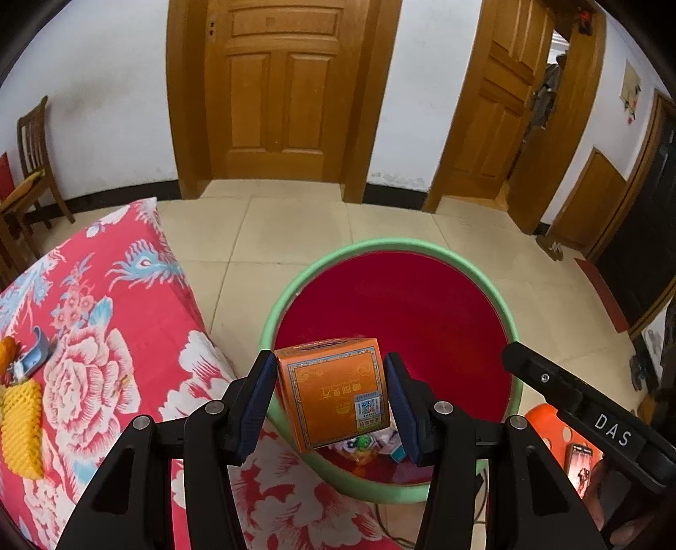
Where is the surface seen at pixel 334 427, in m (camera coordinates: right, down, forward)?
(0.001, 0.059, 0.101)

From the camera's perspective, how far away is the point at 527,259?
1.287 meters

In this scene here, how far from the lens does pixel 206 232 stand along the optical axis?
1.064m

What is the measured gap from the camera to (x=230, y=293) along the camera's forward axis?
874 millimetres

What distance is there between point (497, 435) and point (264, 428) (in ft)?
0.400

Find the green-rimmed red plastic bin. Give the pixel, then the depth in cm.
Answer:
[444,253], 26.0 cm

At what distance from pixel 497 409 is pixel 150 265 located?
35.7 cm

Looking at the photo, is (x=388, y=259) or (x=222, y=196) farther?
(x=222, y=196)

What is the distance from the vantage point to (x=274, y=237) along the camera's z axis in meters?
1.084

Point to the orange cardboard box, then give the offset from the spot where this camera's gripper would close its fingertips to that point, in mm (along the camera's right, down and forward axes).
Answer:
[334,394], offset (1, 9, -27)

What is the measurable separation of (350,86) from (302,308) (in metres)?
1.278

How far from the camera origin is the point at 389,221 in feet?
4.156

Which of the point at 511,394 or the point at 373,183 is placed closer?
the point at 511,394

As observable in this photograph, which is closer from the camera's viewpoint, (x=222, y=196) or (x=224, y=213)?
(x=224, y=213)

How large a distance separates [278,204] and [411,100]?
2.698ft

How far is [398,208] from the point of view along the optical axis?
4.440ft

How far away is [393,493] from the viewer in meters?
0.127

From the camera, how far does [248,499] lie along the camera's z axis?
103 millimetres

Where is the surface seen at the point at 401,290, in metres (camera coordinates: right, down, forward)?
(0.084, 0.000, 0.311)
